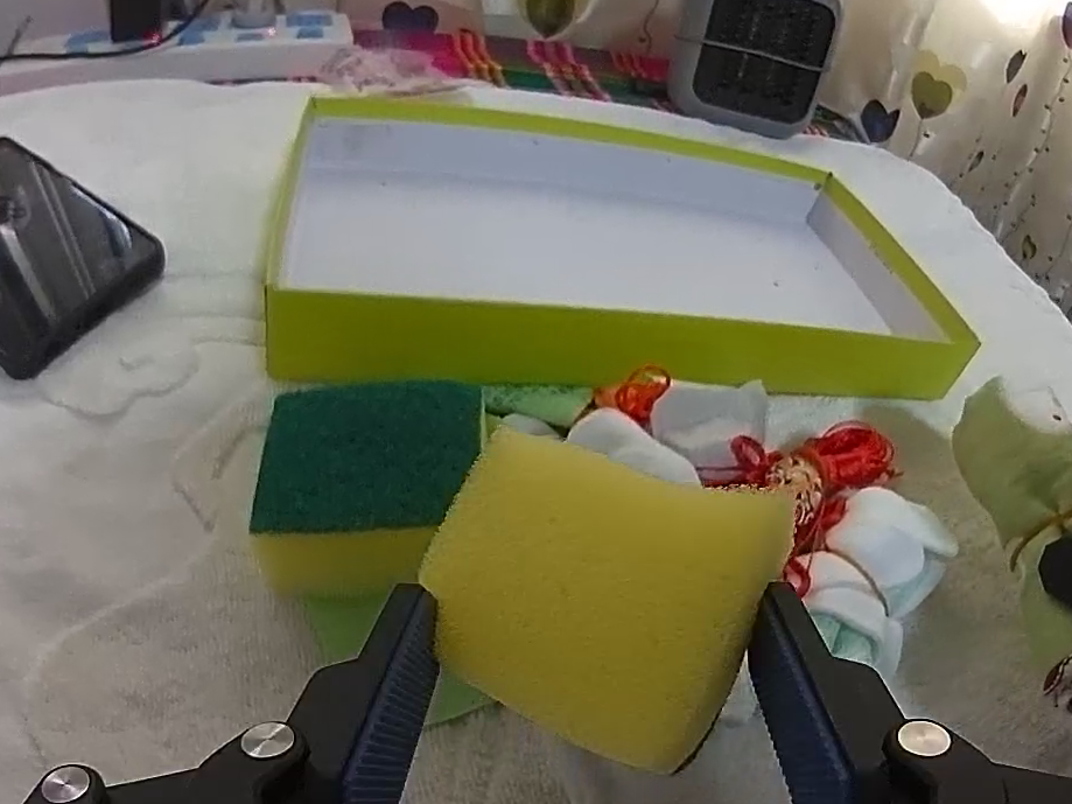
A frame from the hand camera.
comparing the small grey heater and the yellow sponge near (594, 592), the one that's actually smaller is the yellow sponge.
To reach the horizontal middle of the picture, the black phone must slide right.
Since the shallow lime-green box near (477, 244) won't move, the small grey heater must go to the left in the image to meet it.
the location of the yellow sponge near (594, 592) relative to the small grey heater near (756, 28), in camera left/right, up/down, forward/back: 11.6 cm left, 29.7 cm down and 32.8 cm back
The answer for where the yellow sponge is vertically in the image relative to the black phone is down.
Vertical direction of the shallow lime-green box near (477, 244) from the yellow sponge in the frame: up
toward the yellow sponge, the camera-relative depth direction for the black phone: closer
